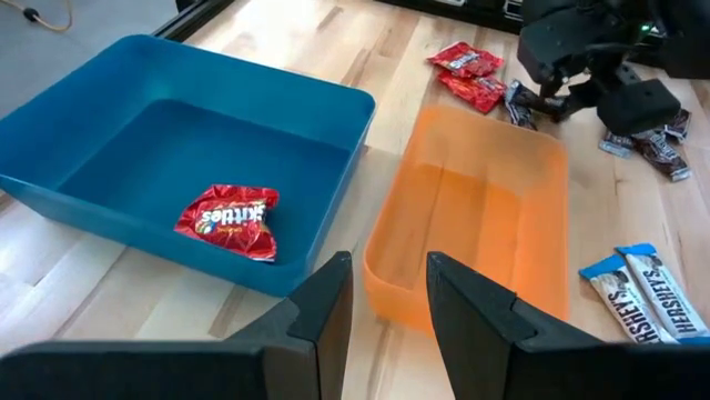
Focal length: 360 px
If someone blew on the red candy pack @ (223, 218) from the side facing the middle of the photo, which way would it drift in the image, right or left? Left.
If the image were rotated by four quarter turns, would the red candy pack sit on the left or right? Left.
